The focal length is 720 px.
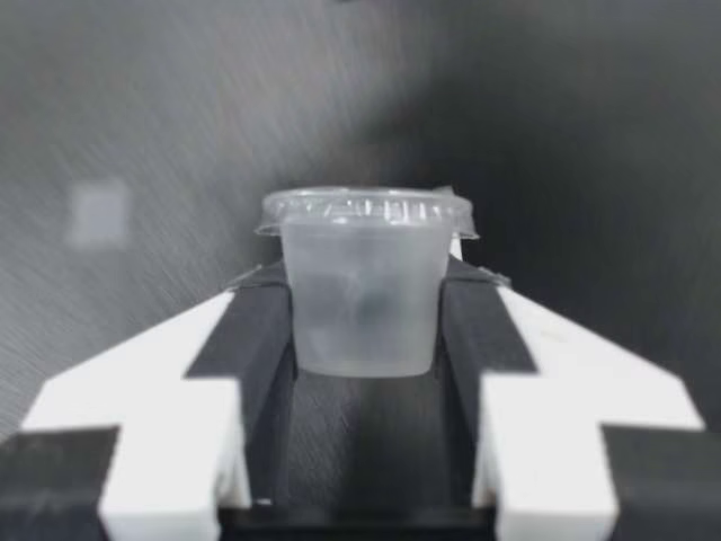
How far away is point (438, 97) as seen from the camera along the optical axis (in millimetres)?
215

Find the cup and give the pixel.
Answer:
[361,299]

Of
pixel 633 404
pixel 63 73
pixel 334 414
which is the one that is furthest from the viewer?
pixel 63 73

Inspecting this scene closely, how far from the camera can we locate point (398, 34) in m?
0.23

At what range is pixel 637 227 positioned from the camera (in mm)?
190

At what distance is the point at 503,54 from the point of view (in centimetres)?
21.7

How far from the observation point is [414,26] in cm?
22.5

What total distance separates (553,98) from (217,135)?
0.10m

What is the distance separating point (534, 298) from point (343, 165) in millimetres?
68

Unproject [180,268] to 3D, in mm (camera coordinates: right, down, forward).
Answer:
(-51, -4, 208)

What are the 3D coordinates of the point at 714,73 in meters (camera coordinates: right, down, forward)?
(0.101, -0.059, 0.202)

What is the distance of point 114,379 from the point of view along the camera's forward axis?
0.238 feet

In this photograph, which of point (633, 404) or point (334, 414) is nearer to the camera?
point (633, 404)

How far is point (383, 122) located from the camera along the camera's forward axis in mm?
215

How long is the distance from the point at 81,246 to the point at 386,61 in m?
0.11

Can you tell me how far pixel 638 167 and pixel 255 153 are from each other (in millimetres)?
110

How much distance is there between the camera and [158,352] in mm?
79

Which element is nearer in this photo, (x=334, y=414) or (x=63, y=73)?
(x=334, y=414)
